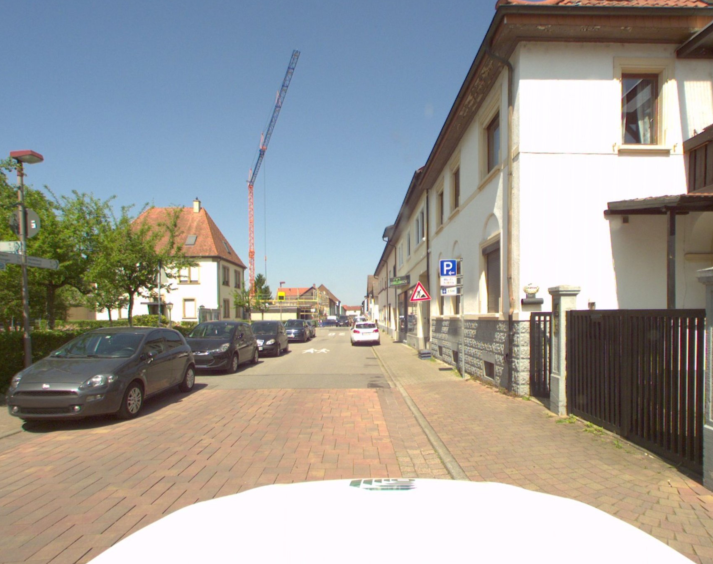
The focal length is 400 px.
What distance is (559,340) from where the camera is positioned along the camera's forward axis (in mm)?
5798

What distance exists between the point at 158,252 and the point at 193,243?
29033 mm

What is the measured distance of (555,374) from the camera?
19.3 ft

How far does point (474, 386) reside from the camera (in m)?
8.56

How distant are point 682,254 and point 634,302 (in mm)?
1244

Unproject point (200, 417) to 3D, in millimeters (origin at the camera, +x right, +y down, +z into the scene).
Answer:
(-2551, 2213, 6563)

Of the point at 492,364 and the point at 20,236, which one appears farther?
the point at 20,236

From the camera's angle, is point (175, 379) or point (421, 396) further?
point (175, 379)

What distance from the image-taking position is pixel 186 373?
353 inches

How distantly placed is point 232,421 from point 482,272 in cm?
651

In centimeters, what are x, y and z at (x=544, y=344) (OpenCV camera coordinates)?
(343, 113, 706)

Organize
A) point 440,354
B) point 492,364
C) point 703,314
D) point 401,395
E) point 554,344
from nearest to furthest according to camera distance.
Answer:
1. point 703,314
2. point 554,344
3. point 401,395
4. point 492,364
5. point 440,354

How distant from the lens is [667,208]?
19.6 ft

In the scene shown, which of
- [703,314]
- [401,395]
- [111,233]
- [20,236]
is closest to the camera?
[703,314]

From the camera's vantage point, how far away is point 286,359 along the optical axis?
53.9 ft

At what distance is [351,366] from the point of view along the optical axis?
1381 cm

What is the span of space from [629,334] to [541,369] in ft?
8.73

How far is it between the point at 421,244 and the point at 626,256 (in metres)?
11.1

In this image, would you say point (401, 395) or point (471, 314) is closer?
point (401, 395)

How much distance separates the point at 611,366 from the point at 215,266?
132 ft

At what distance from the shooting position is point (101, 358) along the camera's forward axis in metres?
6.88

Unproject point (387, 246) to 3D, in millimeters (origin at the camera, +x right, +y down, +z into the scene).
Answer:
(2550, -2646, 32572)

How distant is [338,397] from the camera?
833 cm
